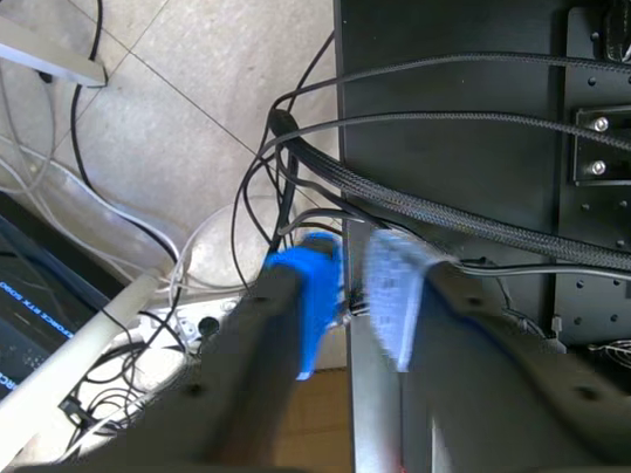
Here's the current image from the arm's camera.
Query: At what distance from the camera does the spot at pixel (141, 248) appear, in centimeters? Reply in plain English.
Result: The camera is 85.2cm from the spot at pixel (141, 248).
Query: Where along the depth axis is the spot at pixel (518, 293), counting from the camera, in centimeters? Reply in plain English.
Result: Its depth is about 36.6cm.
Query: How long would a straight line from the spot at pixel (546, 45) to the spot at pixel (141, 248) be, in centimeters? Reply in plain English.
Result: Close to 73.5cm.
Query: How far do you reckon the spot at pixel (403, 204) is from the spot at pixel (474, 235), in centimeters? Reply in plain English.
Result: Around 5.7cm, point to point.
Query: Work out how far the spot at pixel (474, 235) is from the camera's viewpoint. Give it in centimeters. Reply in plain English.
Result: Maybe 32.2cm.
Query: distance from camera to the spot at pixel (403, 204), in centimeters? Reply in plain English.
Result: 31.4cm, roughly.
